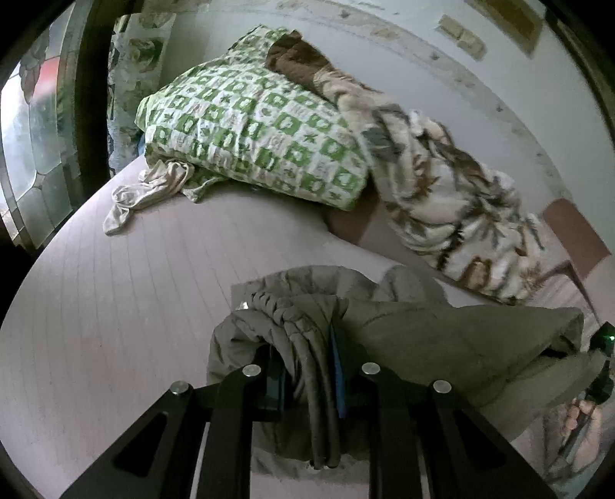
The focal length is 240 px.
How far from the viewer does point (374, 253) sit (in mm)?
576

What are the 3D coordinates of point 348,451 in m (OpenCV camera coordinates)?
(0.018, 0.082, 0.077)

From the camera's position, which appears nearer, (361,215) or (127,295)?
(127,295)

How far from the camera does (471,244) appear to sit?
1.767 feet

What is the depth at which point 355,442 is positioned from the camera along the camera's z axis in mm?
77

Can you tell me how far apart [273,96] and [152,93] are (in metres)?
0.49

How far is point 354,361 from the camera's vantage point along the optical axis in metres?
0.09

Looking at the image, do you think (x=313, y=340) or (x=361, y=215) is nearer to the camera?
(x=313, y=340)

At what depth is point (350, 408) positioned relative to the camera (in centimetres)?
6.6

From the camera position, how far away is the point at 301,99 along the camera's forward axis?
0.38m

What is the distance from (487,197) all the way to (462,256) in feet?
0.77

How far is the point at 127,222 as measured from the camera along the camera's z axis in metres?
0.34

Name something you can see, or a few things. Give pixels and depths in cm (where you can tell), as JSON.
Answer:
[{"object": "jacket", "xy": [442, 338]}, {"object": "green-and-white checked pillow", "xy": [250, 131], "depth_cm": 36.7}, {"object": "bed", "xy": [115, 307], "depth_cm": 24.8}, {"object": "small crumpled beige cloth", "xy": [150, 192], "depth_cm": 37.8}]

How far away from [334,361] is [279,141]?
0.38 meters

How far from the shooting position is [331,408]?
83 millimetres

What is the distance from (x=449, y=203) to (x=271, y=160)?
17.39 inches

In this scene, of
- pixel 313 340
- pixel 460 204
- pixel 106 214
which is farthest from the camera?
pixel 460 204

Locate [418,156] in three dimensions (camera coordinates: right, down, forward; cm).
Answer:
(26.8, -25.1, 47.6)
